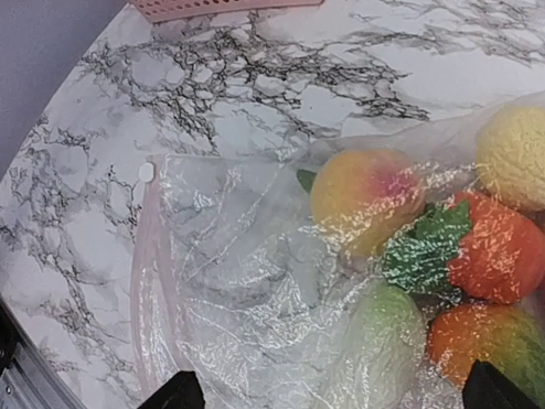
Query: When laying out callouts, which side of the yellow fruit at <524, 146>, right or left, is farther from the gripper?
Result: Right
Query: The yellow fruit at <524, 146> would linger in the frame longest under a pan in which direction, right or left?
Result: Right
